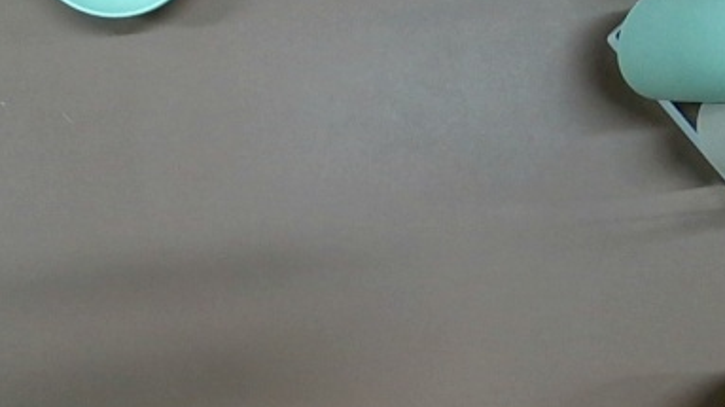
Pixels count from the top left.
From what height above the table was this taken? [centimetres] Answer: 59.2 cm
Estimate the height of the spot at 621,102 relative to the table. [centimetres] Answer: 0.0 cm
